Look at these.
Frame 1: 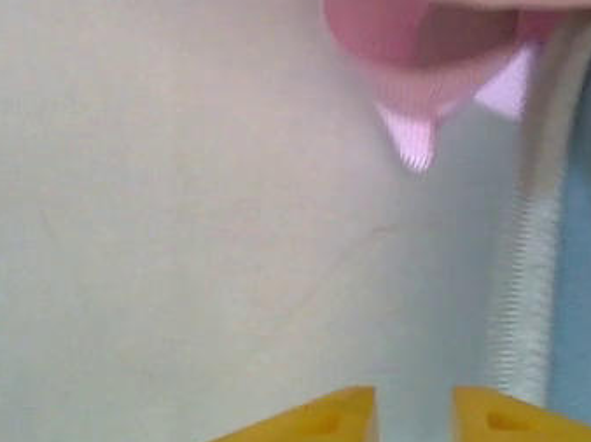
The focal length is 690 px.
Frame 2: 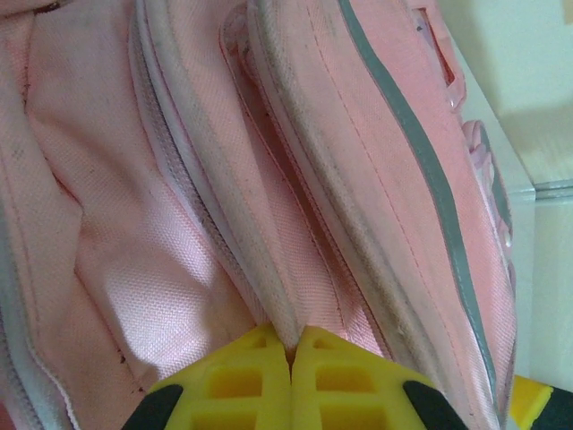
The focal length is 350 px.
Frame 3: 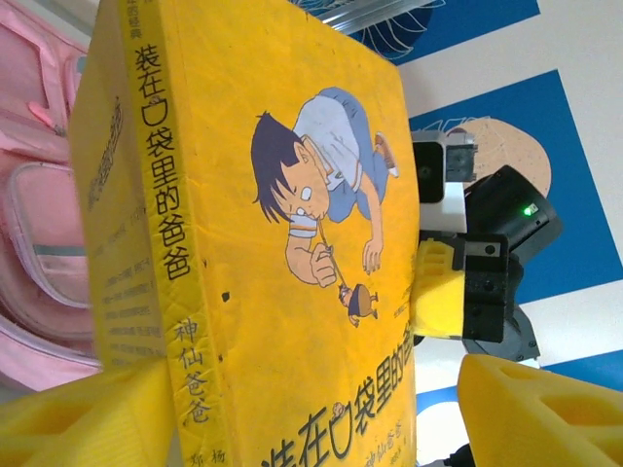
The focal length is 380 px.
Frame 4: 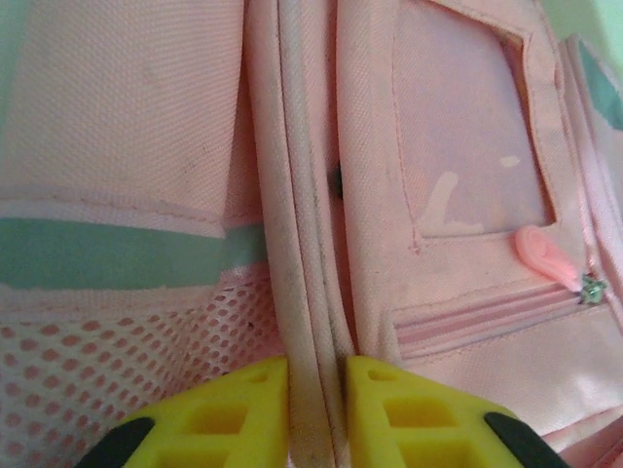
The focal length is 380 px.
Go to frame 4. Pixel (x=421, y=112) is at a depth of 151 millimetres.
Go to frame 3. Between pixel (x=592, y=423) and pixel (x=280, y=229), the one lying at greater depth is pixel (x=280, y=229).
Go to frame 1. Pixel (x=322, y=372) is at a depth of 140 millimetres.
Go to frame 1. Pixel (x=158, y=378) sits 126 millimetres from the camera.
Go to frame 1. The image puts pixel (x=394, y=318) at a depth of 147 millimetres.
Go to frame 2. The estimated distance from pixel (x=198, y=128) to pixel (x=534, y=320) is 810 millimetres.
